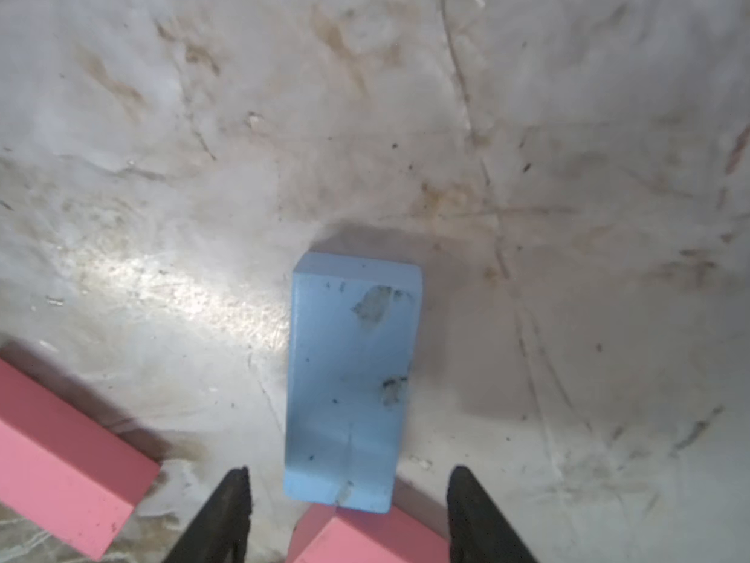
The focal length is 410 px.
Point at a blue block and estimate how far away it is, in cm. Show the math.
Position in the image: (356, 296)
Edges: (289, 374), (406, 390)
Apparent span = √((406 - 289)² + (390 - 374)²) = 118 px
Real span ≈ 2.8 cm
Depth = focal length × real span / apparent span = 410 × 2.8 / 118 = 9.7 cm
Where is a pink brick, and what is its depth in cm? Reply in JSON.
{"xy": [14, 439], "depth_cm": 11.3}
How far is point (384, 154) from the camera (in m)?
0.09
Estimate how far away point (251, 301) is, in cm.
10.9
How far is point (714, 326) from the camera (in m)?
0.10
